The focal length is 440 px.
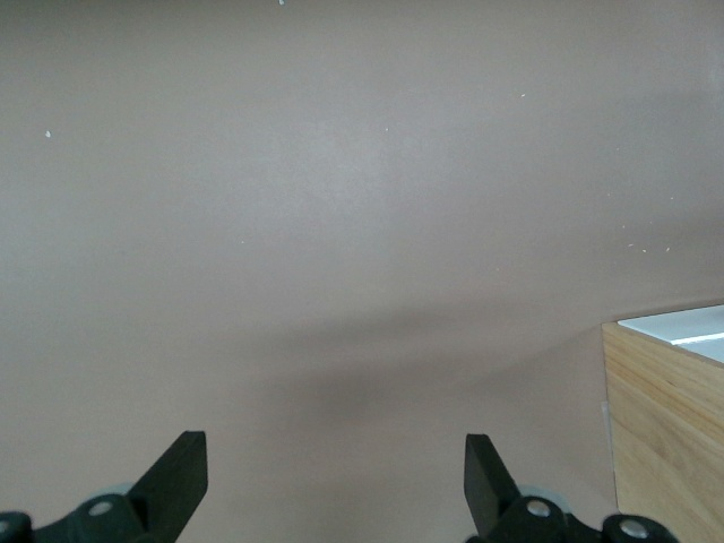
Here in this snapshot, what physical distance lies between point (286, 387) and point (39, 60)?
0.470 metres

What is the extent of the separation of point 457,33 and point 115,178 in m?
0.428

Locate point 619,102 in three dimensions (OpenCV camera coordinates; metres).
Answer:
(0.300, -0.206, 0.514)

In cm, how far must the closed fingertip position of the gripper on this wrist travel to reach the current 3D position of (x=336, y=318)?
36.6

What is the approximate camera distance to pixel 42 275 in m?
0.515

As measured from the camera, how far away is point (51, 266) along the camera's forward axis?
51.5 cm

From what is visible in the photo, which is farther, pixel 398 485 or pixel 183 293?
pixel 398 485

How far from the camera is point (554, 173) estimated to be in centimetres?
52.1

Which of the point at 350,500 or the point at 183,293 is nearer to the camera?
the point at 183,293

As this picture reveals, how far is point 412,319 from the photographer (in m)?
0.532

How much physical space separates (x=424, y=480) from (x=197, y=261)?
391 millimetres

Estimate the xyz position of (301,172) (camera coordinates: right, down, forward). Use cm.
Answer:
(-7.4, -12.1, 50.9)

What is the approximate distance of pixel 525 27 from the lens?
0.503m

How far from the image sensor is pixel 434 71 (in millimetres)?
501

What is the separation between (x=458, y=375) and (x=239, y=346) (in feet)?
0.887

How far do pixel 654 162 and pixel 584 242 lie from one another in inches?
4.97

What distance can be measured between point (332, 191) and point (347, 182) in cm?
2.1

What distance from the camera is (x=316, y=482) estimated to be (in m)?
0.552

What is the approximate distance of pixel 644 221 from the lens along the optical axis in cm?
52.9

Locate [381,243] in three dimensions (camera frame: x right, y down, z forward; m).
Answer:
(0.019, -0.039, 0.521)

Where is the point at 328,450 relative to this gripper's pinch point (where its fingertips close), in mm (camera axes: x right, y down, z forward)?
(-36, 156, 384)

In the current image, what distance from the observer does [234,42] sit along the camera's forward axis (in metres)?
0.494

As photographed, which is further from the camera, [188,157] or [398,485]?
[398,485]

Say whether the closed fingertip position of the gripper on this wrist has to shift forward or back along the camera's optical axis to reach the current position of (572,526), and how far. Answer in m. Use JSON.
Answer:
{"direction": "back", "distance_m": 0.061}

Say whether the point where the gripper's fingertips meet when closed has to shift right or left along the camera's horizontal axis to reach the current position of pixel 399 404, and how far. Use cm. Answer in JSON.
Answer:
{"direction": "right", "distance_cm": 5.3}
